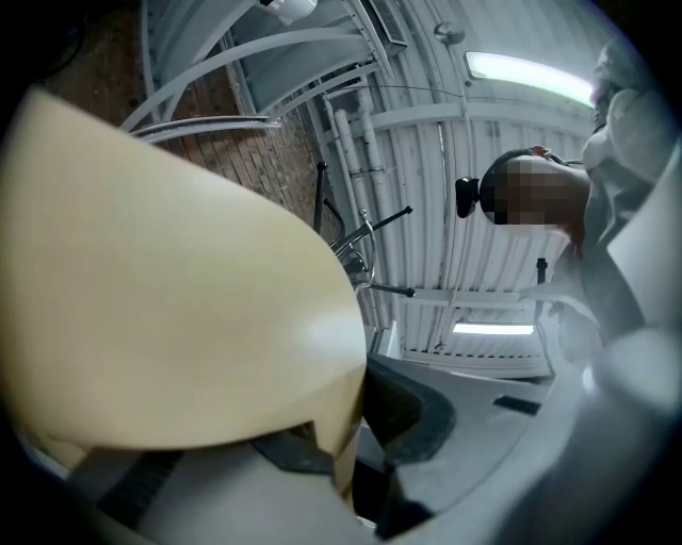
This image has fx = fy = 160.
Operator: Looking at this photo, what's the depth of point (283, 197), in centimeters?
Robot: 86.2 cm
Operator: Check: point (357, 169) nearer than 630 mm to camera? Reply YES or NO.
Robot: NO
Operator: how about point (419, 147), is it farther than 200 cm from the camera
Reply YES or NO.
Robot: NO
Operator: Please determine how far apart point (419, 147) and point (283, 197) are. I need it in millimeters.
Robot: 1289 mm
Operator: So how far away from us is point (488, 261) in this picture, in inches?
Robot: 58.9 in
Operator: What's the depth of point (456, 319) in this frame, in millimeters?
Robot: 2170 mm
